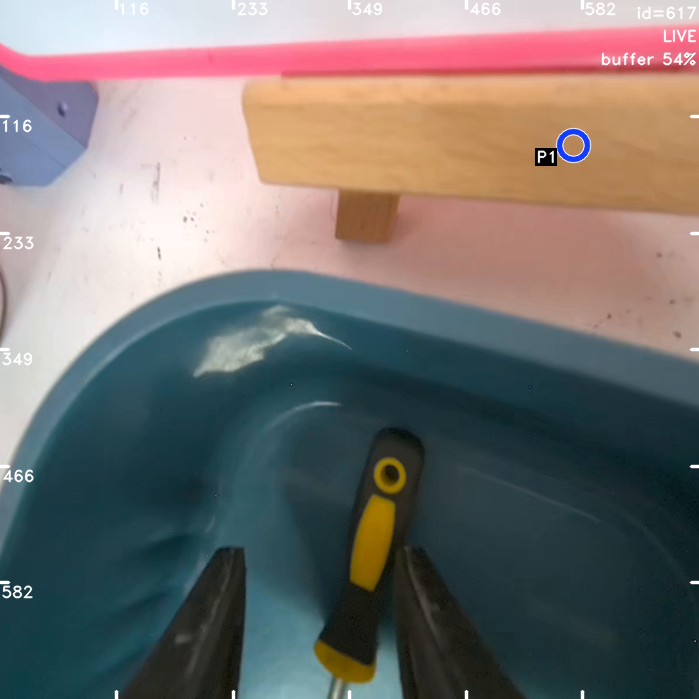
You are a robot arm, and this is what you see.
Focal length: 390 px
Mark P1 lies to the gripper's right.
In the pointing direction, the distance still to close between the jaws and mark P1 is 0.015 m.
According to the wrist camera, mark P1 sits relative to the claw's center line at 0.087 m up.
